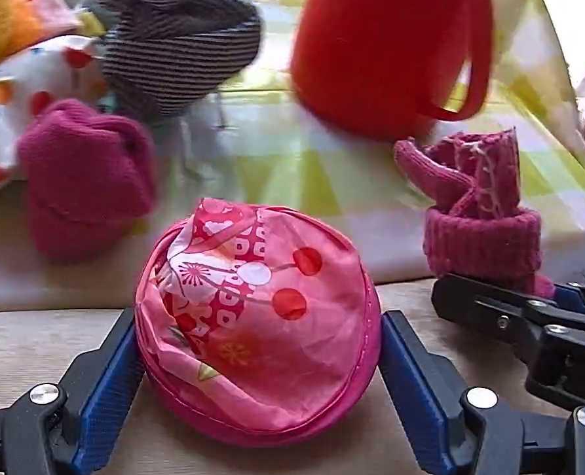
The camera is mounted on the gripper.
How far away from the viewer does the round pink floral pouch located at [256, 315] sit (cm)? 9.6
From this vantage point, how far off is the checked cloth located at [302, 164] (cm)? 25.5
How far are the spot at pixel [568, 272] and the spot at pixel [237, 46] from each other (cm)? 30.9
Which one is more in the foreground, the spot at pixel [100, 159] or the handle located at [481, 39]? spot at pixel [100, 159]
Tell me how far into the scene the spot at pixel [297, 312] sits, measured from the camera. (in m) 0.100
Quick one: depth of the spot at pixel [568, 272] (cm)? 28.3
